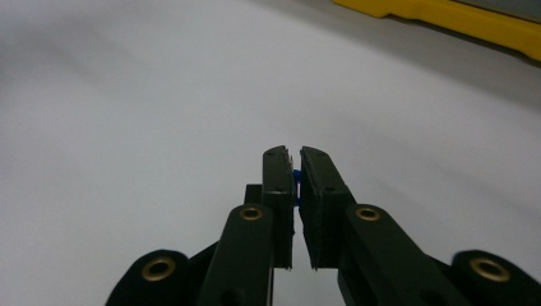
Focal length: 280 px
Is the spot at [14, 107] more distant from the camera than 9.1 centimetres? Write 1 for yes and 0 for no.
1
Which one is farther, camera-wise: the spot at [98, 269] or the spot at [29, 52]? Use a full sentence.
Of the pair the spot at [98, 269] and the spot at [29, 52], the one farther out is the spot at [29, 52].
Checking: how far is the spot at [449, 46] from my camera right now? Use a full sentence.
In this image, the depth of the spot at [449, 46] is roughly 22 centimetres.
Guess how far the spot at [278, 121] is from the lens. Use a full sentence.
The distance between the lens and the spot at [278, 121] is 19 centimetres.
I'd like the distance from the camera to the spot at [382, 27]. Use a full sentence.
The distance from the camera to the spot at [382, 27] is 24 centimetres.
